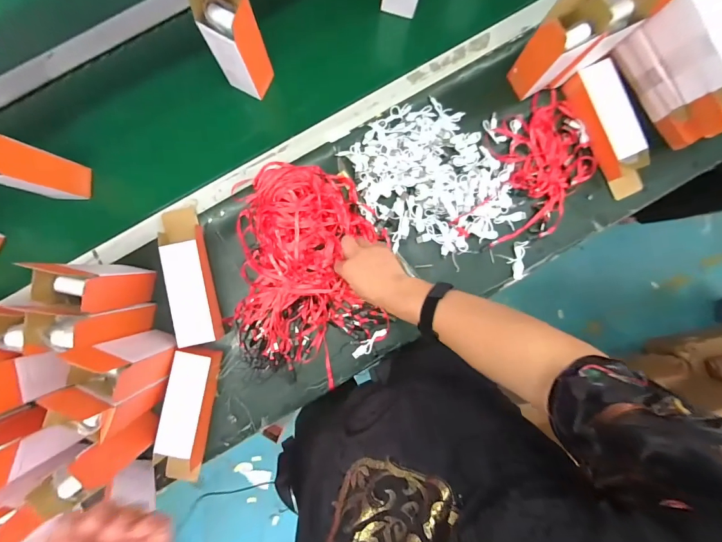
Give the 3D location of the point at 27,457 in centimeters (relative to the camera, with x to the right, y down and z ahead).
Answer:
(-48.7, 27.2, 53.1)

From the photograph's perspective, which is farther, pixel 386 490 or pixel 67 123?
pixel 67 123

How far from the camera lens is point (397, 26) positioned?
0.732 metres

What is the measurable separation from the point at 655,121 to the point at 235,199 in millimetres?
815

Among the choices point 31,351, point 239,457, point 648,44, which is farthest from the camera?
point 239,457

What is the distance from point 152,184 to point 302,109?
355mm

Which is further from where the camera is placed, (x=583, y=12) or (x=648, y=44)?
(x=648, y=44)

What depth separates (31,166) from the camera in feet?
1.763

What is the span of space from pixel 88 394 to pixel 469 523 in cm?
52.9

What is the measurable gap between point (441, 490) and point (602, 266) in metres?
1.631

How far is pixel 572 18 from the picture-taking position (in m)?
0.530

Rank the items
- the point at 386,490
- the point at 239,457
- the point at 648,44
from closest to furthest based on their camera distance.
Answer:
the point at 386,490 → the point at 648,44 → the point at 239,457

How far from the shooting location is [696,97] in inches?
23.84

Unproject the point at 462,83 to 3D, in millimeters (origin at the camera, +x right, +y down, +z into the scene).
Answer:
(193, -357, 692)

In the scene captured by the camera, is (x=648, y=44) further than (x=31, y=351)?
Yes

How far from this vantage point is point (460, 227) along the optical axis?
2.214 ft

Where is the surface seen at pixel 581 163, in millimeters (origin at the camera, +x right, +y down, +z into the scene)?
(434, -211, 715)

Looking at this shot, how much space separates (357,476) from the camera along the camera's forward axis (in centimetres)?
34.0

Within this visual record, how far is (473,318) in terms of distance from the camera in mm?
441

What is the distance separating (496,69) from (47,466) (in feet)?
3.298

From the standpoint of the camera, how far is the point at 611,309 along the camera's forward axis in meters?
1.681

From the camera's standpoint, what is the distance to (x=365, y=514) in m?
0.304

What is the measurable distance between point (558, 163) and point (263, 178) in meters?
0.556
